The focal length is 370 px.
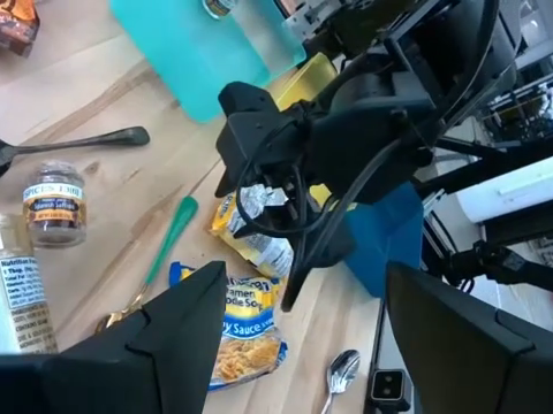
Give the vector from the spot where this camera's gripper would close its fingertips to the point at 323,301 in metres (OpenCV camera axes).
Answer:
(0.054, 0.111, 0.403)

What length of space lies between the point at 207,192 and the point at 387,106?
0.867 feet

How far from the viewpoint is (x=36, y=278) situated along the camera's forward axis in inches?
8.86

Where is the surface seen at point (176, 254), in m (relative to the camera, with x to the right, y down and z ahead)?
(-0.098, 0.047, 0.366)

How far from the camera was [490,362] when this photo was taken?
6.3 cm

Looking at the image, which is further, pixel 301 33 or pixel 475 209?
pixel 475 209

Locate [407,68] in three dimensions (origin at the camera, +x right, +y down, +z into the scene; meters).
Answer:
(0.083, -0.088, 0.237)

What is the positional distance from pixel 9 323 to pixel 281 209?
20.0cm

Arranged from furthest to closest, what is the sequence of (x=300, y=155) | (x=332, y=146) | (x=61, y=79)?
1. (x=61, y=79)
2. (x=300, y=155)
3. (x=332, y=146)

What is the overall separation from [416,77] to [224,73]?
0.358 metres

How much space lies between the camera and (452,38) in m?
0.240

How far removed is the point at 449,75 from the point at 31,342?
1.002 ft

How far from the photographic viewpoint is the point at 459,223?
403.0 cm

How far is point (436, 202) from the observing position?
77.2cm

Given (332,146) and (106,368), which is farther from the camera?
(332,146)

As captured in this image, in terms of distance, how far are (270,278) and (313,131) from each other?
0.246 metres

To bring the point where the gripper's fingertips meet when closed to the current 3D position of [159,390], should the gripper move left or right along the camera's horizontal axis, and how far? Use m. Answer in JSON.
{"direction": "left", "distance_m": 0.028}

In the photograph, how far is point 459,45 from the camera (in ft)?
0.789

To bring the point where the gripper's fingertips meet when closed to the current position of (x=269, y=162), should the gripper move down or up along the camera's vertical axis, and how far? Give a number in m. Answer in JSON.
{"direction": "up", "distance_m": 0.051}

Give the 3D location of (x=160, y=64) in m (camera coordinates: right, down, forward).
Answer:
(-0.131, -0.160, 0.420)

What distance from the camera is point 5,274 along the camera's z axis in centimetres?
20.6

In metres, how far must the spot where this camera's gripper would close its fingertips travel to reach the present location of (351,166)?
0.129

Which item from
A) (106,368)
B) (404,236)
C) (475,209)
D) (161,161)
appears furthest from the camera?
(475,209)

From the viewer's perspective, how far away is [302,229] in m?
0.286

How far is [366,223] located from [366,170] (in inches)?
19.00

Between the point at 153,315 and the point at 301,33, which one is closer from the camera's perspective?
the point at 153,315

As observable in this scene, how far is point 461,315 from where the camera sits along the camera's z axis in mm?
71
